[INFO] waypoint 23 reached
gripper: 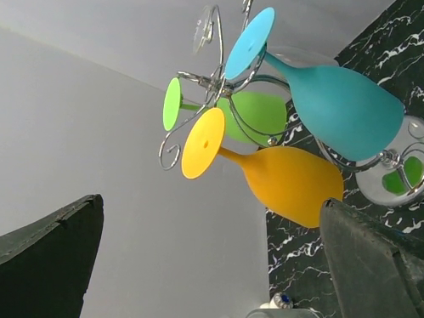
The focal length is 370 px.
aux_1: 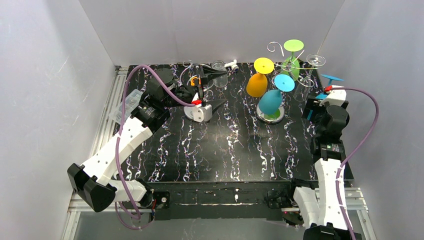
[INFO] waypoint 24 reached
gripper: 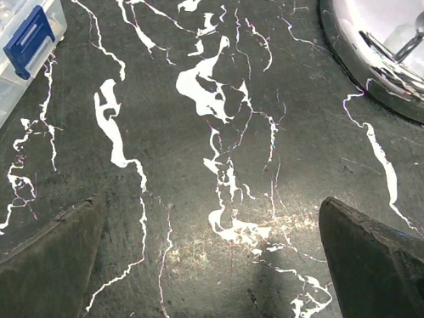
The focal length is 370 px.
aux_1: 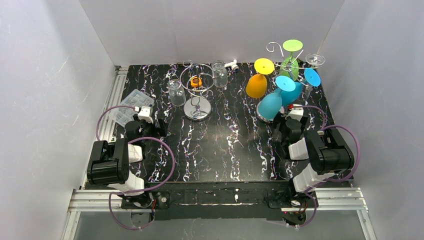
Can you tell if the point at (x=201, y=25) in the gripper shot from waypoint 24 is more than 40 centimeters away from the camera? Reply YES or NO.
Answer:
NO
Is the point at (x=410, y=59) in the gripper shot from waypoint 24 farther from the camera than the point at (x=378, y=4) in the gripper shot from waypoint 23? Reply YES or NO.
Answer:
NO
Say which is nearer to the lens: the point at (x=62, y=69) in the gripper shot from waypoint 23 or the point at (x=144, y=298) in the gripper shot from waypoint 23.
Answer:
the point at (x=144, y=298) in the gripper shot from waypoint 23
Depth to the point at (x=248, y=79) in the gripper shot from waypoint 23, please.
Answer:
around 32.2 centimeters
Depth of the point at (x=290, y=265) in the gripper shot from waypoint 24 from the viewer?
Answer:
around 17.8 centimeters
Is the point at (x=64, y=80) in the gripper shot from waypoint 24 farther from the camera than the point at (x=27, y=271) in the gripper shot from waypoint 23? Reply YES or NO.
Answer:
YES
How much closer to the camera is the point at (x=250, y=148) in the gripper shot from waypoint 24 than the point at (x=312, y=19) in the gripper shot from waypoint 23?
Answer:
50.9 centimeters
